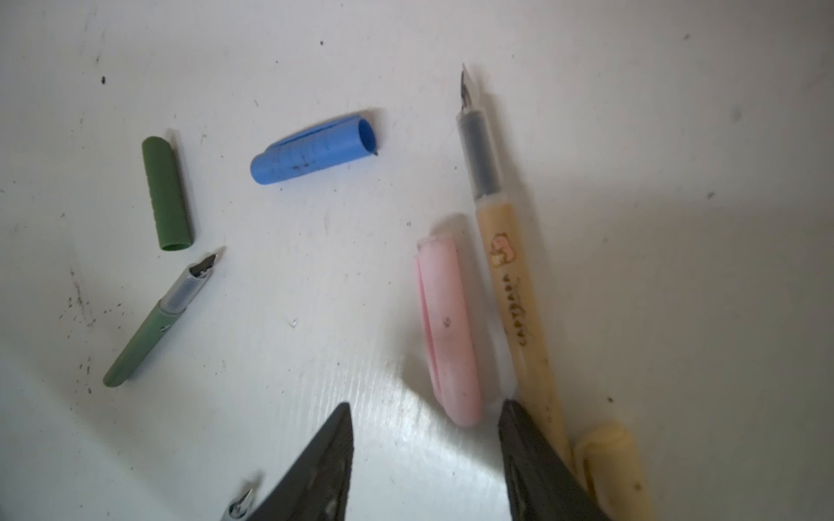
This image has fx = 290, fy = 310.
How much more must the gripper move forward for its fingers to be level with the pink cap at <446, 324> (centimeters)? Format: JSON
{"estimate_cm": 1.4}
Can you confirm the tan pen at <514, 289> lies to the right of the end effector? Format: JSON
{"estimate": true}
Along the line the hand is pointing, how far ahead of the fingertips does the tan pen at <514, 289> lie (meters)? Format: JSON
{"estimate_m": 0.012}
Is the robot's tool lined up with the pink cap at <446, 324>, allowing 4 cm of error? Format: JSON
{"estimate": true}
